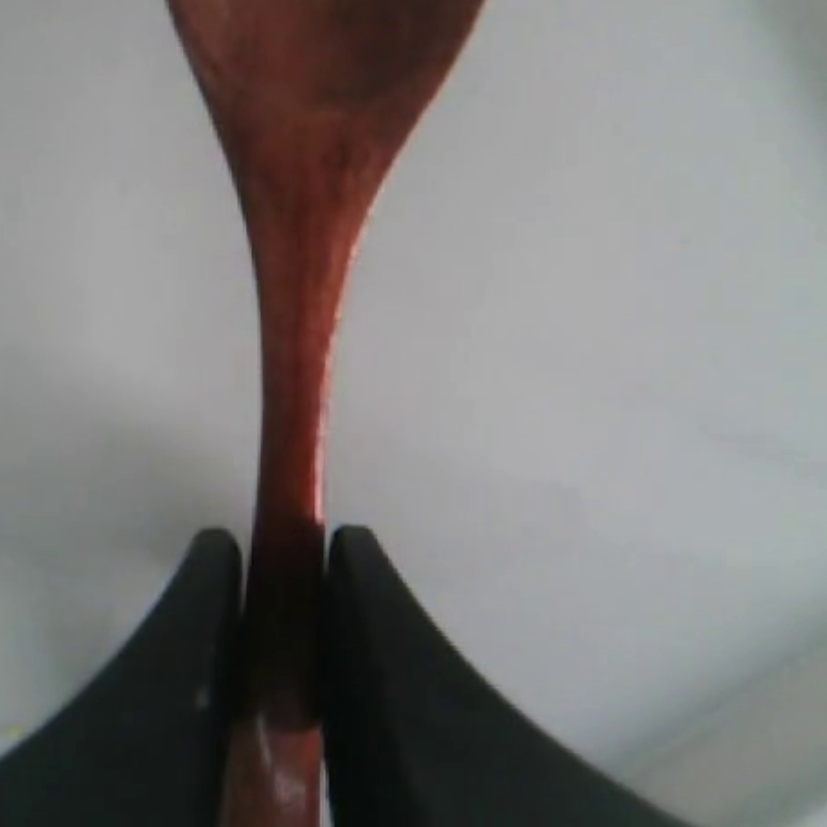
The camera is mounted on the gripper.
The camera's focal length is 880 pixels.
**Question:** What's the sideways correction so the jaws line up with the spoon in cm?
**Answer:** 0.4 centimetres to the right

